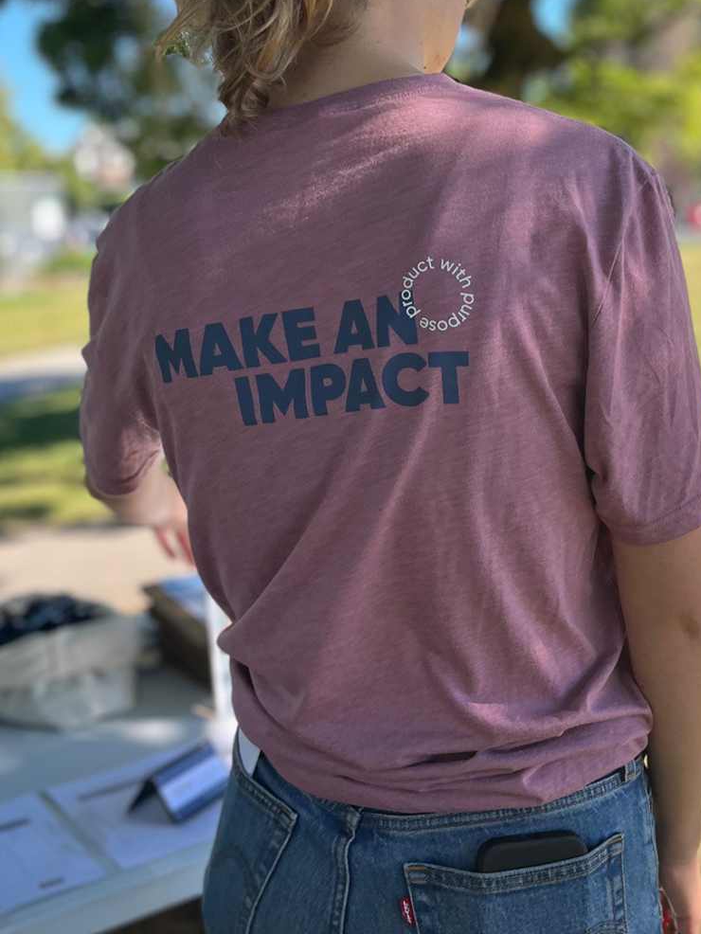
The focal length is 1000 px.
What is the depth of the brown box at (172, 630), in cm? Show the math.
Endpoints: (143, 587), (210, 689)
True size ~ 27.3 cm
Size in the image = sqrt((210 - 143)**2 + (689 - 587)**2) = 122 px
Distance = focal length * true size / size in the image = 1000 * 27.3 / 122 = 223.8 cm
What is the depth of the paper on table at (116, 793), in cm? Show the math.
Endpoints: (48, 791), (220, 806)
True size ~ 29.8 cm
Size in the image = sqrt((220 - 48)**2 + (806 - 791)**2) = 173 px
Distance = focal length * true size / size in the image = 1000 * 29.8 / 173 = 172.3 cm
